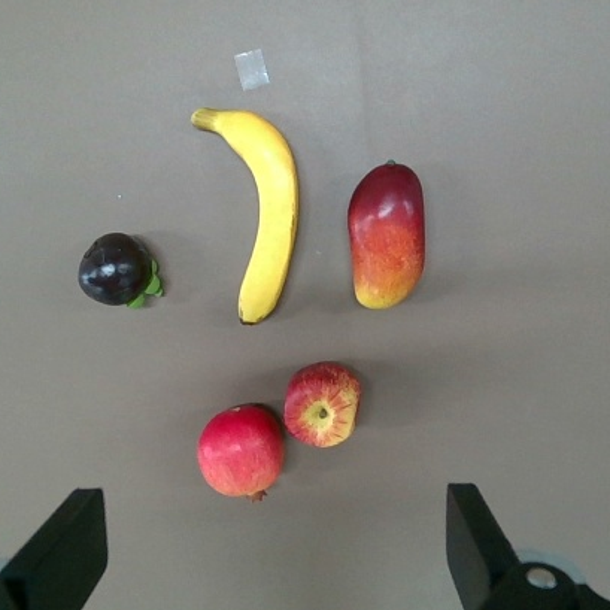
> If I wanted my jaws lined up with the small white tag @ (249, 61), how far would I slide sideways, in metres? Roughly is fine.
0.05 m left, more or less.
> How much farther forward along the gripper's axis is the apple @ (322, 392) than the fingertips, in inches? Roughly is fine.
Close to 12 in.
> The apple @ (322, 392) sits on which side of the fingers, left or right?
I'd say right.
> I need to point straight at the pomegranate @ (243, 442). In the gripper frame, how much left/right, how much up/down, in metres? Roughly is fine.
Move the gripper 0.05 m left and 0.10 m down.
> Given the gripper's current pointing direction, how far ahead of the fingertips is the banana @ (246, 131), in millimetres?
Close to 326 mm.
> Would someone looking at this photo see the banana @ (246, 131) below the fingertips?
No.
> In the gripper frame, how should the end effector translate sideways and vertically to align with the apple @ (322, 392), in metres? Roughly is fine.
Aligning the claw with the apple @ (322, 392) in the gripper's own frame takes 0.02 m right and 0.06 m down.
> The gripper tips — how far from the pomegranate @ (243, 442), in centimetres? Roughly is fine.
I estimate 34 cm.
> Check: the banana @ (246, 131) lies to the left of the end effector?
yes
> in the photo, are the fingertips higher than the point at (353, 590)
Yes.
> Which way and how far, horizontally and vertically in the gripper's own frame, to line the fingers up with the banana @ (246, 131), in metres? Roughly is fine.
The in-plane displacement from the gripper axis to the banana @ (246, 131) amounts to 0.05 m left and 0.16 m up.
